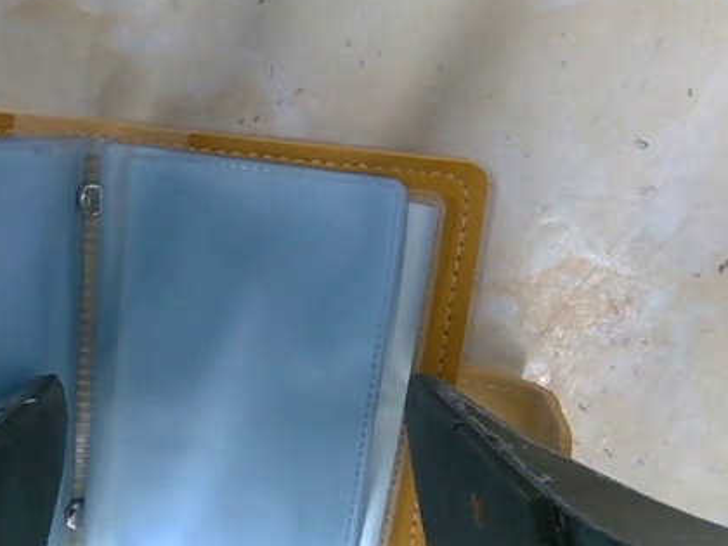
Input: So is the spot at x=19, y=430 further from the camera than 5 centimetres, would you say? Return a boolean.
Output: True
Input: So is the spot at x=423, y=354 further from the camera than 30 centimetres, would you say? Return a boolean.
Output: False
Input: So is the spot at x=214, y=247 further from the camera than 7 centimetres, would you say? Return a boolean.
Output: True
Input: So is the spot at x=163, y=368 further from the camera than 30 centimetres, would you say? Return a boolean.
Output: False
